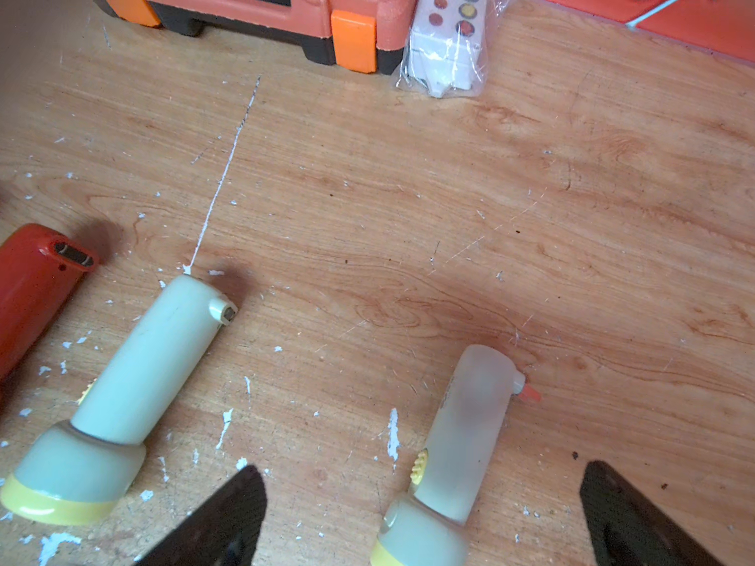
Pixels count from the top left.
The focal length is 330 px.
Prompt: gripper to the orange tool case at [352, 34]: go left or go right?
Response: The answer is left.

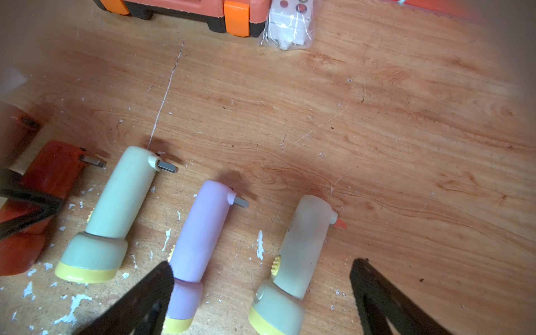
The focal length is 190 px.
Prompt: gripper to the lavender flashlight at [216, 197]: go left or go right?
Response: The answer is left.

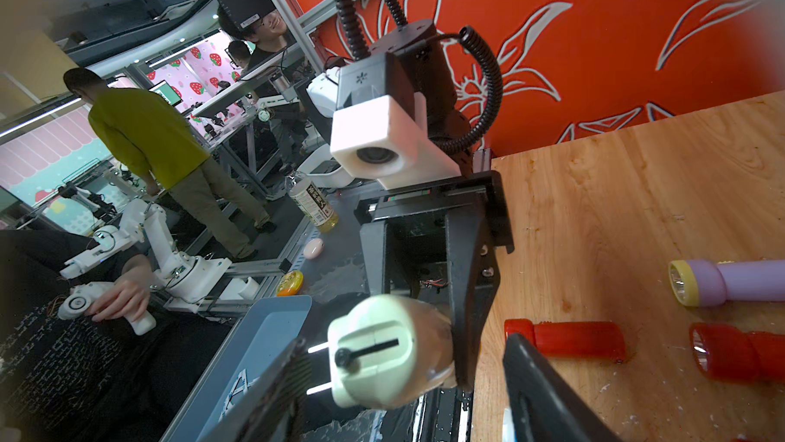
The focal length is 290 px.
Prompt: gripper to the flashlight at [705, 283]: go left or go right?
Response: The answer is right.

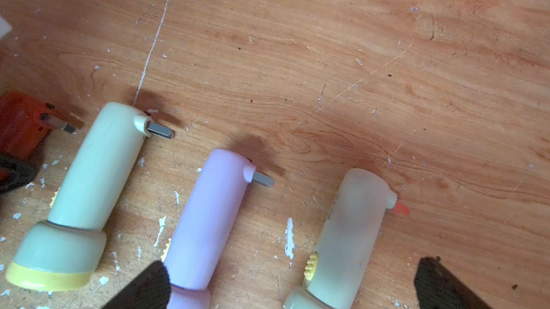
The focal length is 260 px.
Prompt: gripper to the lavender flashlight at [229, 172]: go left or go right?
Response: The answer is left.

